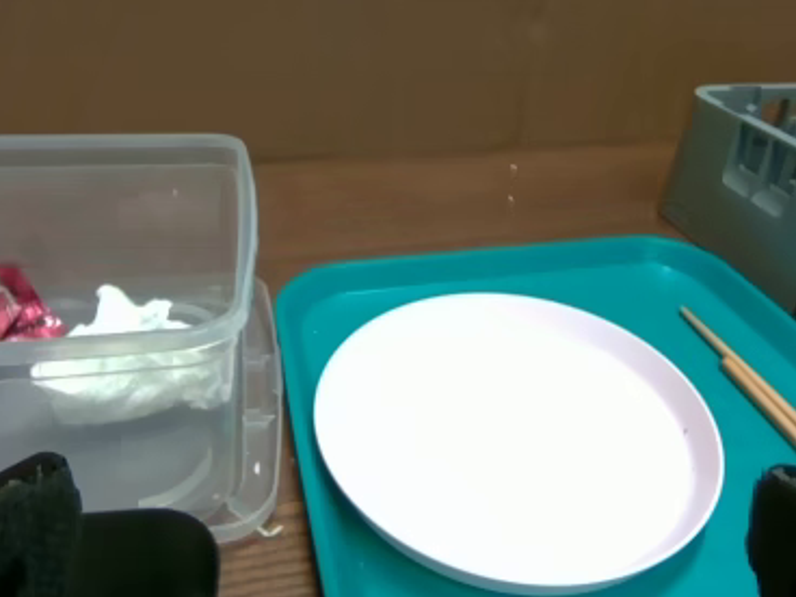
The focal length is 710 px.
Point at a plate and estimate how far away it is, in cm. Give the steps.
Location: (518, 440)
Edge pixels: (319, 444), (721, 444)
Span in pixels = 721 - 319 = 402 px
Physical span ≈ 18.2 cm
Depth = focal length × physical span / span in pixels = 710 × 18.2 / 402 = 32.1 cm
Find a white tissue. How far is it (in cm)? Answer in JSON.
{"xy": [171, 379], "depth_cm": 24.0}
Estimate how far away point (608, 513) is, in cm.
29.9
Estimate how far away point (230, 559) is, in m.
0.277
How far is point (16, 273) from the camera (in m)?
0.360
